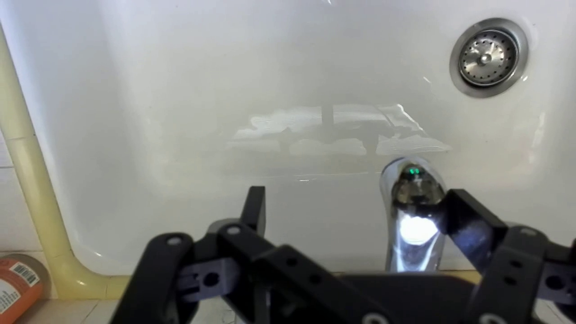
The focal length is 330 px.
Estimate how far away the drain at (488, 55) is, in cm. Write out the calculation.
Actual span ≈ 11.1 cm
Edges: (488, 19), (488, 96)
Span in pixels = 96 - 19 = 77 px
Depth = focal length · actual span / span in pixels = 330 · 11.1 / 77 = 47.6 cm
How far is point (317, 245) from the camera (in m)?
0.458
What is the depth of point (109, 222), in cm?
46.1
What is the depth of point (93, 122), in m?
0.442
